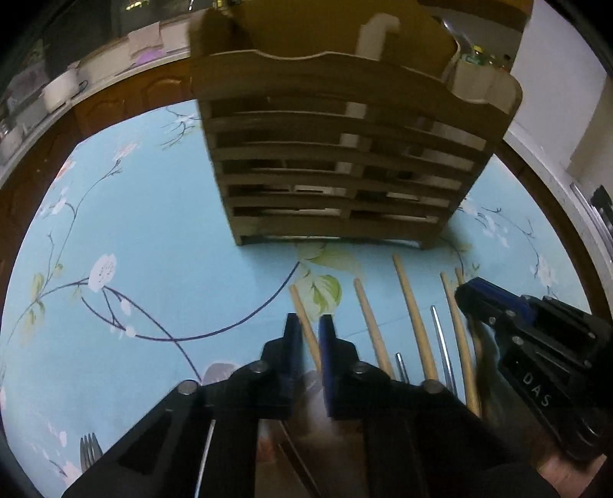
10 centimeters — is the spot at <321, 278> closer than that to the camera? (Y/N) N
In terms of distance to the camera, which is greater: the spot at <376, 59> or the spot at <476, 383>? The spot at <476, 383>
Looking at this photo, what's the depth of the spot at <235, 346>? About 13.0 centimeters
Let me know the depth of the spot at <426, 295>. About 15.8 centimeters
